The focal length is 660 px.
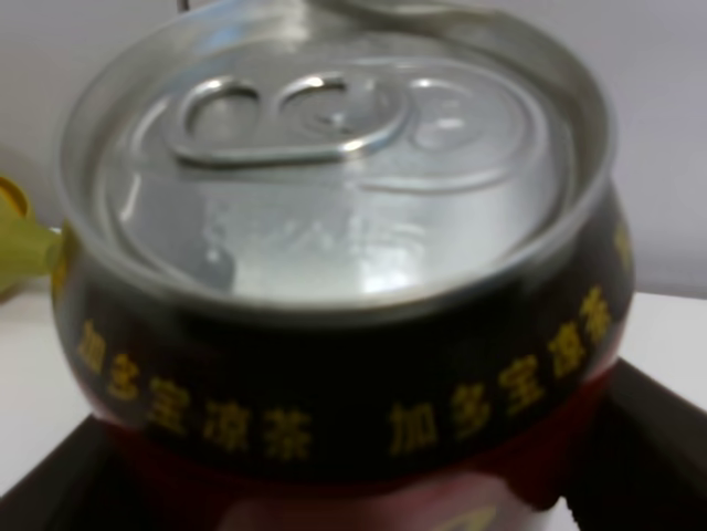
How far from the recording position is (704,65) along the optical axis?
0.516ft
